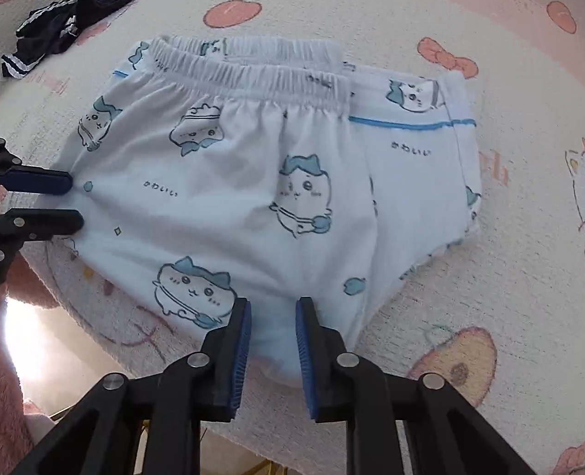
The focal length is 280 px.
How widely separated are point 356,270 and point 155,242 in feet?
0.336

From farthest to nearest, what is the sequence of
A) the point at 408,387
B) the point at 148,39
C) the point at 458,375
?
the point at 148,39
the point at 458,375
the point at 408,387

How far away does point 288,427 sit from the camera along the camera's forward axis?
0.429 feet

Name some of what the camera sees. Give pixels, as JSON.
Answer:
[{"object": "navy garment", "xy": [80, 18]}]

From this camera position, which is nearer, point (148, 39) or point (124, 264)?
point (124, 264)

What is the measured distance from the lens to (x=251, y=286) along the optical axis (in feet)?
0.427

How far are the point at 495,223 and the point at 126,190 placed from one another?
22.4cm

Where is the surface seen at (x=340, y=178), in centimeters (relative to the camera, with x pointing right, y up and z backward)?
(2.5, 3.0, -14.1)

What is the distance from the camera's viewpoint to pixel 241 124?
143 millimetres

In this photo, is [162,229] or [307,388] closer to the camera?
[307,388]

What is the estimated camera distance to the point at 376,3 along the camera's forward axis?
0.205 metres

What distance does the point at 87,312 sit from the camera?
0.147 metres

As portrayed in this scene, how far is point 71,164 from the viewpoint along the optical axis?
0.459ft

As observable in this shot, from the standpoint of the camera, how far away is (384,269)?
5.55 inches

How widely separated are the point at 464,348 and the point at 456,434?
0.097 m

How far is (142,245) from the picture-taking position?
0.438 feet

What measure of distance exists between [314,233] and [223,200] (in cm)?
4.7

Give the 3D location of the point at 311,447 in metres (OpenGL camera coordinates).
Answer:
(0.013, -0.118, -0.128)
